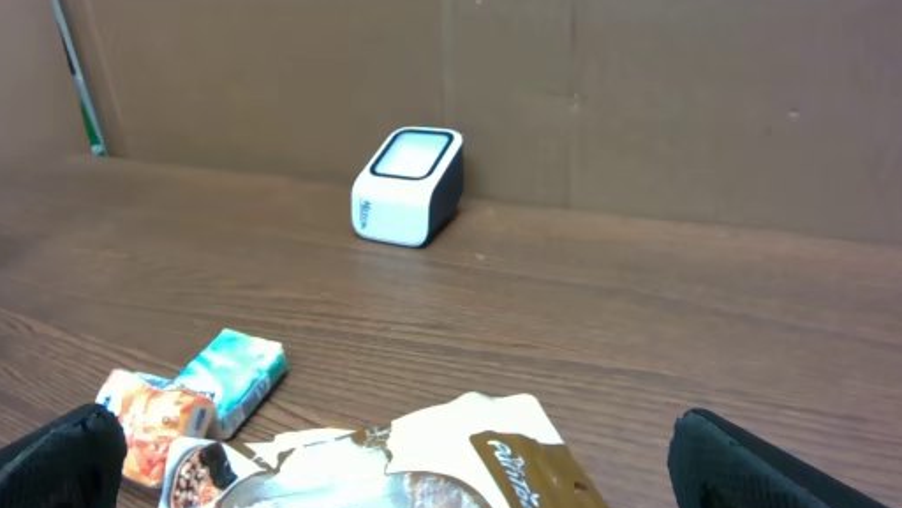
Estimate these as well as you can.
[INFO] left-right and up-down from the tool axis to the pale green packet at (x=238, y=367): 10.8 cm left, 17.1 cm down
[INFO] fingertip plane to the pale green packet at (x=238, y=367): 23.2 cm
